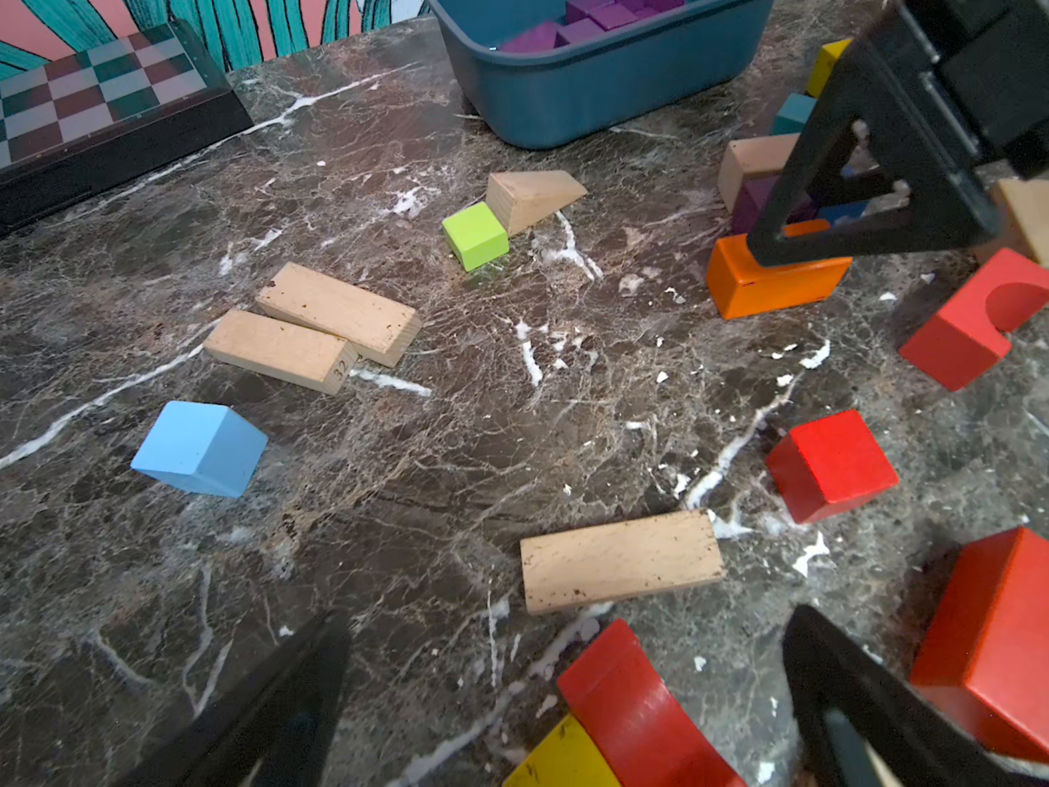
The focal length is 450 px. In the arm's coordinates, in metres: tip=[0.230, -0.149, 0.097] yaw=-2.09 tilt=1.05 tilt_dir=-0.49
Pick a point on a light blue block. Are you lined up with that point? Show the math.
Light blue block: at (199, 452)
Spot straight below the gripper: (575, 654)
Error right in the image ≈ -0.152 m
Error up in the image ≈ 0.066 m
Image right, in the arm's axes = (cos(yaw), sin(yaw)) = (cos(-2.09), sin(-2.09)) = (-0.496, -0.868)
Image up, in the arm's axes = (-sin(yaw), cos(yaw)) = (0.868, -0.496)
Move = error right × image right + error up × image up = -0.152 × (-0.496, -0.868) + 0.066 × (0.868, -0.496) = (0.133, 0.099) m
Target = tip + move = (0.230, -0.149) + (0.133, 0.099) = (0.363, -0.050) m
Length of the move = √(0.133² + 0.099²) = 0.166 m
Lined up (within 0.02 m)? 0.166 ≥ 0.02, so no
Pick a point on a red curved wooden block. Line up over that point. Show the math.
Red curved wooden block: at (958, 344)
Spot straight below the gripper: (575, 654)
Error right in the image ≈ 0.172 m
Error up in the image ≈ 0.109 m
Image right, in the arm's axes = (cos(yaw), sin(yaw)) = (cos(-2.09), sin(-2.09)) = (-0.496, -0.868)
Image up, in the arm's axes = (-sin(yaw), cos(yaw)) = (0.868, -0.496)
Move = error right × image right + error up × image up = 0.172 × (-0.496, -0.868) + 0.109 × (0.868, -0.496) = (0.009, -0.203) m
Target = tip + move = (0.230, -0.149) + (0.009, -0.203) = (0.239, -0.352) m
Length of the move = √(0.009² + (-0.203)²) = 0.203 m
Already lined up (within 0.02 m)? 0.203 ≥ 0.02, so no
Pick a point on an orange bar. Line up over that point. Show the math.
Orange bar: at (749, 289)
Spot straight below the gripper: (575, 654)
Error right in the image ≈ 0.089 m
Error up in the image ≈ 0.144 m
Image right, in the arm's axes = (cos(yaw), sin(yaw)) = (cos(-2.09), sin(-2.09)) = (-0.496, -0.868)
Image up, in the arm's axes = (-sin(yaw), cos(yaw)) = (0.868, -0.496)
Move = error right × image right + error up × image up = 0.089 × (-0.496, -0.868) + 0.144 × (0.868, -0.496) = (0.081, -0.149) m
Target = tip + move = (0.230, -0.149) + (0.081, -0.149) = (0.311, -0.298) m
Length of the move = √(0.081² + (-0.149)²) = 0.170 m
Already lined up (within 0.02 m)? 0.170 ≥ 0.02, so no
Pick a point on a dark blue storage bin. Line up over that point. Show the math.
Dark blue storage bin: at (545, 97)
Spot straight below the gripper: (575, 654)
Error right in the image ≈ -0.013 m
Error up in the image ≈ 0.279 m
Image right, in the arm's axes = (cos(yaw), sin(yaw)) = (cos(-2.09), sin(-2.09)) = (-0.496, -0.868)
Image up, in the arm's axes = (-sin(yaw), cos(yaw)) = (0.868, -0.496)
Move = error right × image right + error up × image up = -0.013 × (-0.496, -0.868) + 0.279 × (0.868, -0.496) = (0.249, -0.127) m
Target = tip + move = (0.230, -0.149) + (0.249, -0.127) = (0.479, -0.276) m
Length of the move = √(0.249² + (-0.127)²) = 0.280 m
Already lined up (within 0.02 m)? 0.280 ≥ 0.02, so no
